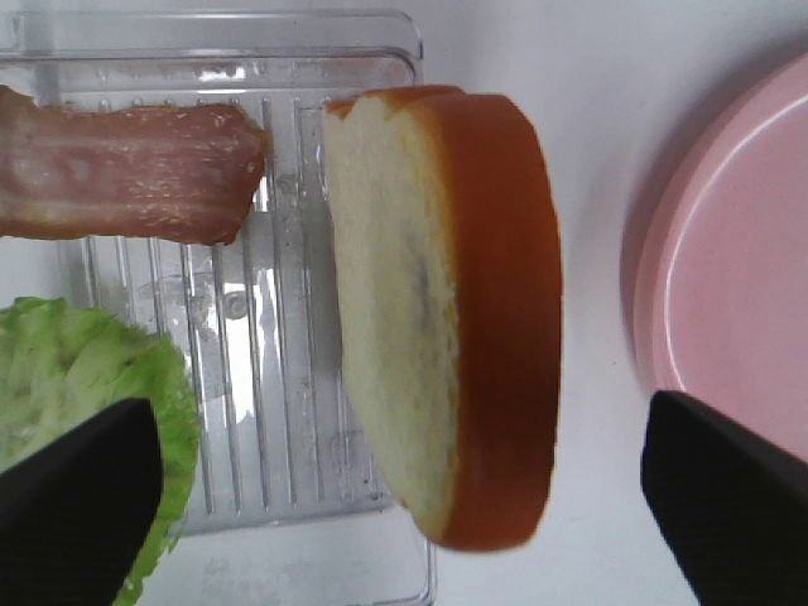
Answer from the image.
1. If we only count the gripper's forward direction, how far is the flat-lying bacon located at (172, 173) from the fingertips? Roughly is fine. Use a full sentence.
Moving straight along its axis, the tool tip reaches the level of the flat-lying bacon located at (172, 173) after 12 centimeters.
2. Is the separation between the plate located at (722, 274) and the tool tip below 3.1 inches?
no
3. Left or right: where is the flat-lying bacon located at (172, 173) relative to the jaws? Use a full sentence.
Compared with the jaws, the flat-lying bacon located at (172, 173) is off to the left.
